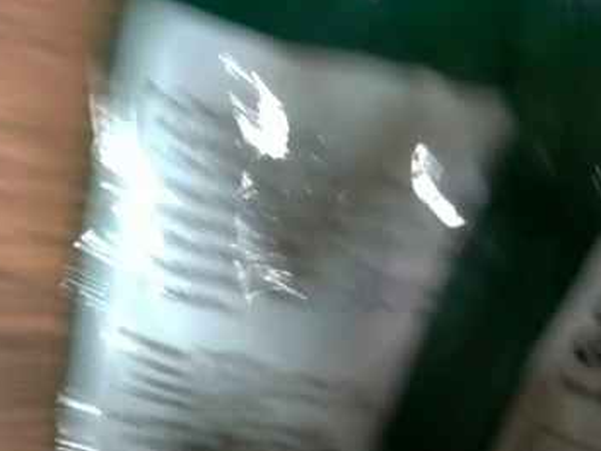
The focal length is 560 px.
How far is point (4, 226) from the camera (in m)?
0.08
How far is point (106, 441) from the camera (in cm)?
9.7
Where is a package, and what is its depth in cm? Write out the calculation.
Position in the image: (294, 152)
Edges: (77, 267), (431, 310)
Apparent size = sqrt((431 - 77)**2 + (310 - 267)**2) = 357 px
Actual size ~ 6.2 cm
Depth = focal length * actual size / apparent size = 560 * 6.2 / 357 = 9.7 cm
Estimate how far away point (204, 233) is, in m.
0.09
